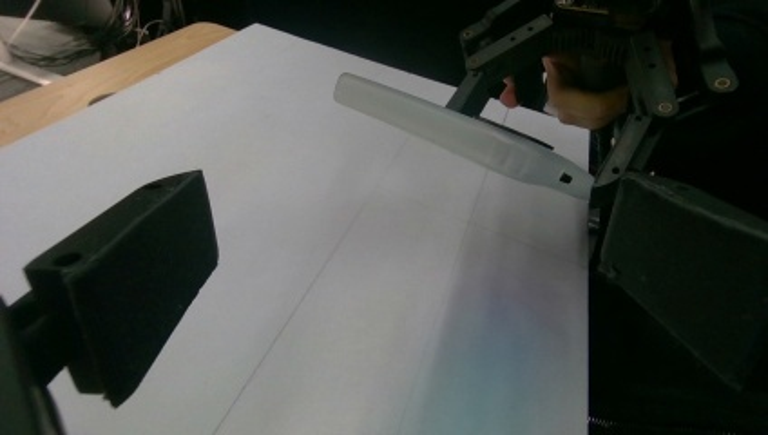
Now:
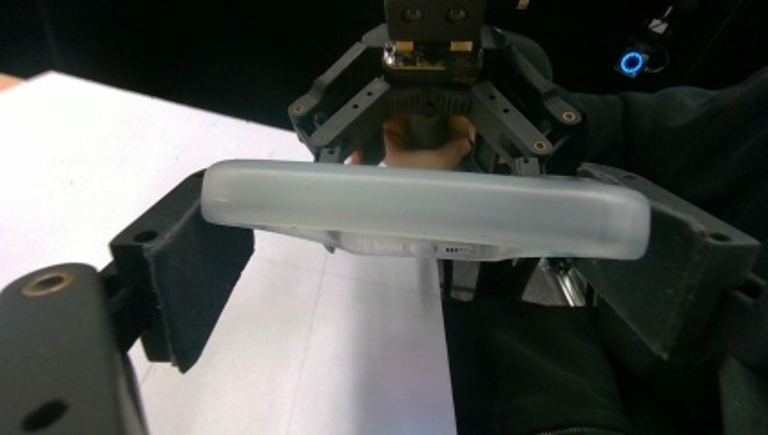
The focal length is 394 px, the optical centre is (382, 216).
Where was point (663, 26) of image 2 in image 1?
out of view
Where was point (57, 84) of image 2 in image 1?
[258, 33]
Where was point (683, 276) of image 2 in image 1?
on the gripper
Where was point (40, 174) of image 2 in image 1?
[245, 107]
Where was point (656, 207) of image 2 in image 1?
on the gripper
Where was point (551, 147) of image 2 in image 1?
moved
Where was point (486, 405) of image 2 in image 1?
[625, 383]
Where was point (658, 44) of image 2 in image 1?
out of view
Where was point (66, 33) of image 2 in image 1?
out of view
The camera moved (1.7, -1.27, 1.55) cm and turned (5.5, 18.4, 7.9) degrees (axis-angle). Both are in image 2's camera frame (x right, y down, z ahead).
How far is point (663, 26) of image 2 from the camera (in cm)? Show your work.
Match in image 1: out of view, so can't triangulate
Estimated depth: about 101.5 cm
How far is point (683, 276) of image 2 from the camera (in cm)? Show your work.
Match in image 1: it moves with the camera, so can't triangulate
Estimated depth: about 6.9 cm
